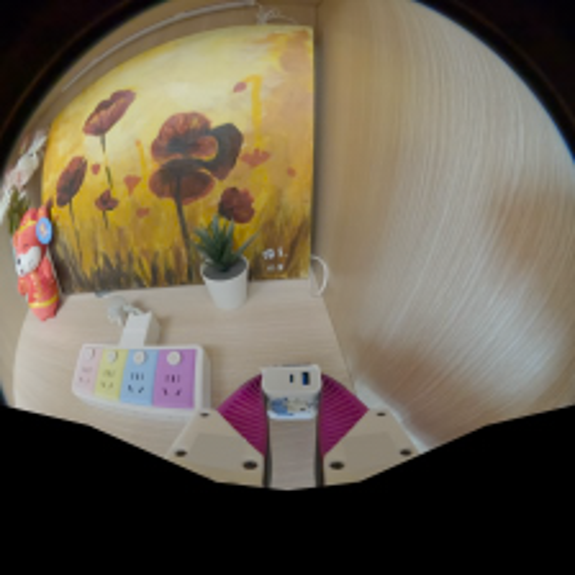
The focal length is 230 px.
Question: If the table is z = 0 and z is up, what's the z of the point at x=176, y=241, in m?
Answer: Its height is 0.075 m.

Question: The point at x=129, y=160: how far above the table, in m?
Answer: Its height is 0.198 m.

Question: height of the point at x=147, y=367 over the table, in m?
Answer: It's 0.036 m up.

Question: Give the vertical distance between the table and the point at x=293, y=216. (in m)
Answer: It's 0.096 m up.

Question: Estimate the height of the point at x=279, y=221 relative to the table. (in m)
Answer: It's 0.091 m up.

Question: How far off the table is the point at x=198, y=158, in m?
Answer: Its height is 0.178 m.

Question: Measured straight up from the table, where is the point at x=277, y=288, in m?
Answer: It's 0.000 m up.

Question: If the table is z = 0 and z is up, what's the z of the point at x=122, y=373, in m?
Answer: Its height is 0.036 m.

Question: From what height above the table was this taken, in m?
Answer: It's 0.223 m up.

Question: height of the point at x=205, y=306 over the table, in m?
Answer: Its height is 0.000 m.

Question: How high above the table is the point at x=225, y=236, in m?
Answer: Its height is 0.093 m.

